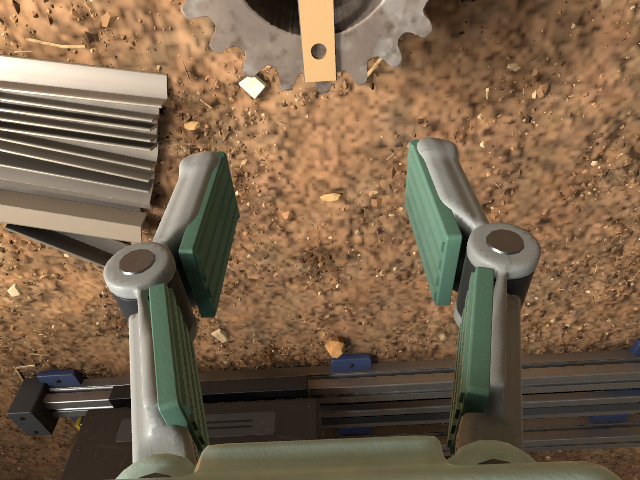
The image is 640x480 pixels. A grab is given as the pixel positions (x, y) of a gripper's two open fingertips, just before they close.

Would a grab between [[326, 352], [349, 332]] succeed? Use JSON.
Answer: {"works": true}

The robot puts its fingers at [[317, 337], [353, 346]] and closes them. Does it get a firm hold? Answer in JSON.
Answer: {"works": true}

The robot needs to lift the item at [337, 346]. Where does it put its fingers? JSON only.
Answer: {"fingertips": [[318, 342], [351, 341]]}

